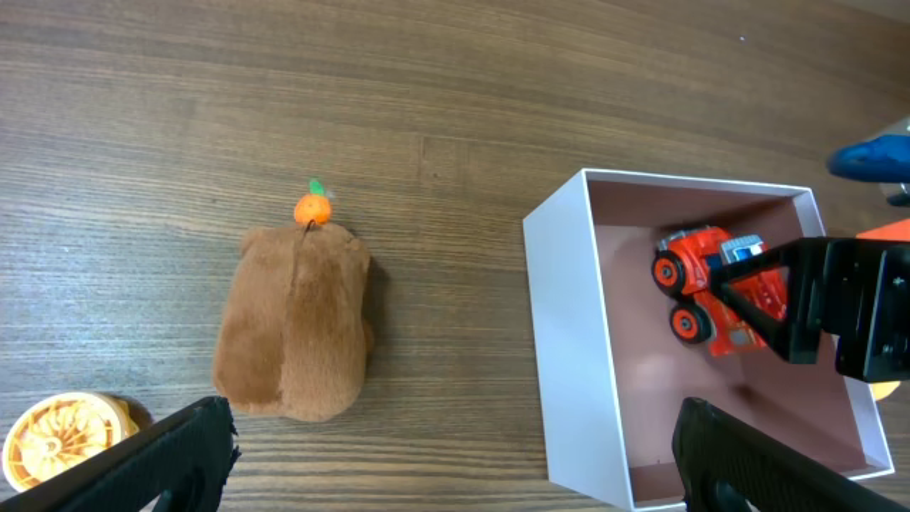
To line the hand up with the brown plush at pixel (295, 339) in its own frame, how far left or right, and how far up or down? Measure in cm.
The gripper should go 7.4cm left and 5.6cm down.

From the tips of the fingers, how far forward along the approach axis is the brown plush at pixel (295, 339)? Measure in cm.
The brown plush at pixel (295, 339) is 10.4cm ahead.

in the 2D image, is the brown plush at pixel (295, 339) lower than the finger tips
No.

